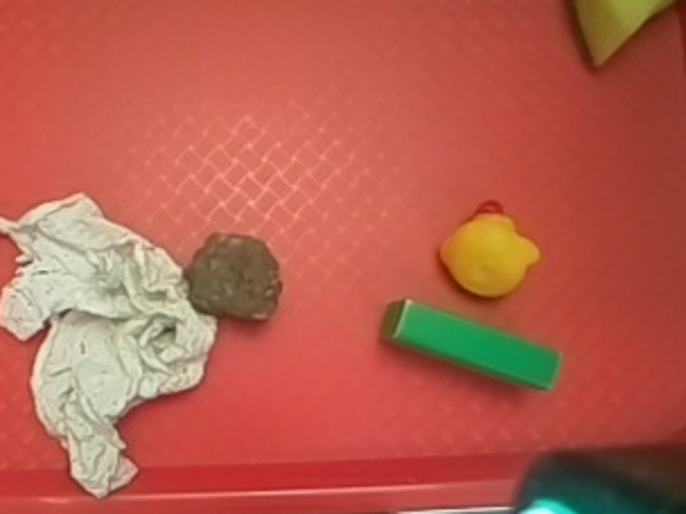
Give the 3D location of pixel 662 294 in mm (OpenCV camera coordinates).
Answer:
(130, 15, 316)

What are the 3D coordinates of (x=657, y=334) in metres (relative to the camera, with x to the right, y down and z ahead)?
(0.128, 0.031, 0.314)

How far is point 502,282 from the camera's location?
0.29 meters

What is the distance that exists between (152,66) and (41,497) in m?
0.17

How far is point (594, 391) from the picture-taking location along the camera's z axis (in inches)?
12.05

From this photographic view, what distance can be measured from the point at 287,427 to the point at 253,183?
97 millimetres

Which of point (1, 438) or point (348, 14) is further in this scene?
point (348, 14)

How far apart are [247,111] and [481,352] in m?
0.13

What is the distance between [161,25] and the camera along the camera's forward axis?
302 mm

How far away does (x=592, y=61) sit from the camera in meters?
0.33

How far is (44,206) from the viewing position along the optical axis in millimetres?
265

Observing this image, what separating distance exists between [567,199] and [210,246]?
14.8 cm

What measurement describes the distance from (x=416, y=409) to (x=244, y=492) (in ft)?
0.24

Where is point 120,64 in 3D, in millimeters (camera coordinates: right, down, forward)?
(-89, -79, 296)

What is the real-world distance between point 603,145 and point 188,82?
0.565 ft

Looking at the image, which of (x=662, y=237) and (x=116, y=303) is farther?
(x=662, y=237)

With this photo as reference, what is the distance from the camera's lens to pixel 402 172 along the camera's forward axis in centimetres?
30.7

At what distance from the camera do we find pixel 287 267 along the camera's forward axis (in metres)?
0.29

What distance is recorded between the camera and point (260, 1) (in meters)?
0.31

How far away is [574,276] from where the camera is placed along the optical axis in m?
0.31
